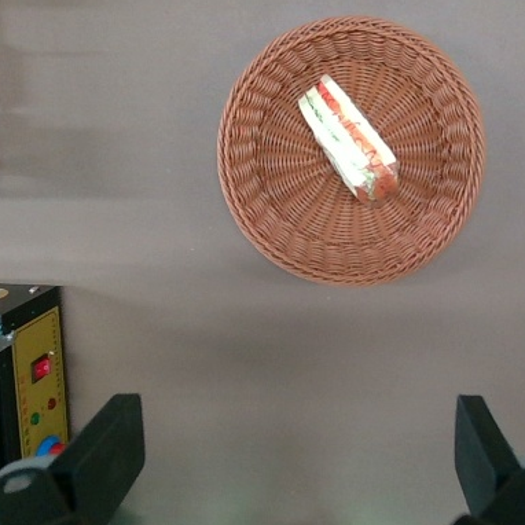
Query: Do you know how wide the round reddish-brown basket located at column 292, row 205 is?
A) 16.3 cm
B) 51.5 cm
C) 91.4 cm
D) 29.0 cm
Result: D) 29.0 cm
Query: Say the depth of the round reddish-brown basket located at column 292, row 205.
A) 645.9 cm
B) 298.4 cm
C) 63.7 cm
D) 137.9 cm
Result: C) 63.7 cm
